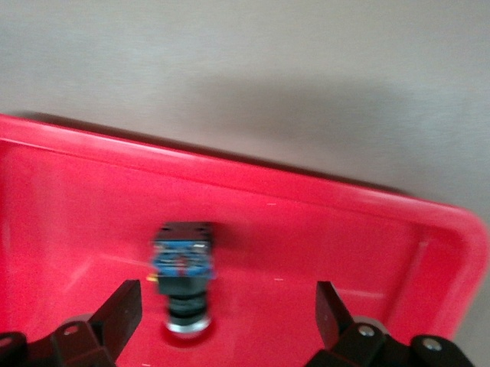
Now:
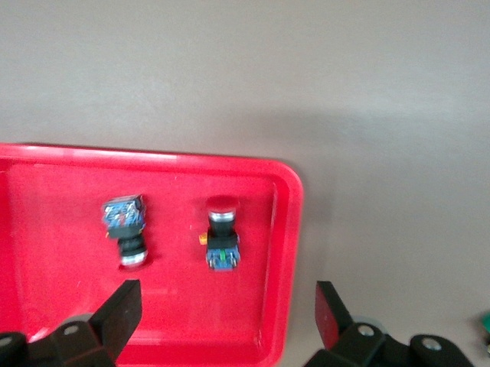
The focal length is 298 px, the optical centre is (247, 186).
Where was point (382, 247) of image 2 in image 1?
out of view
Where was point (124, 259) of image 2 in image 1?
[175, 328]
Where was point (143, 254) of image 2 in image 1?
[204, 323]
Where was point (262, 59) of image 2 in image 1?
[474, 20]
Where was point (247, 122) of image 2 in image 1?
[412, 131]
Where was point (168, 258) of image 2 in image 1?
[233, 319]
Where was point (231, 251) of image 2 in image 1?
hidden
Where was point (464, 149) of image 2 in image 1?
out of view
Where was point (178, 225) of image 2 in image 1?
[260, 275]
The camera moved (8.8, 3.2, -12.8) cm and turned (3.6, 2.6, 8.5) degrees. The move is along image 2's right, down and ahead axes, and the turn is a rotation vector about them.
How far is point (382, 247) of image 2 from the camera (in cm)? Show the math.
Same point in image 1: out of view, so can't triangulate
Depth by eye ≈ 36.8 cm
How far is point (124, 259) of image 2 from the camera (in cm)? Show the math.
Same point in image 1: (175, 328)
Lens distortion: small
Corrected for the turn = (175, 328) rotated by (-3.6, -2.6, -8.5) degrees = (182, 364)
Shift in y = 364 − 259 = 105 px
Pixels from centre = 364 − 186 = 178 px
Depth = (focal length × move down − pixels from centre × move ahead) ÷ shift = (298 × 3.2 − 178 × (-12.8)) ÷ 105 = (953.6 − (-2278.4)) ÷ 105 = 3232 ÷ 105 = 30.8 cm
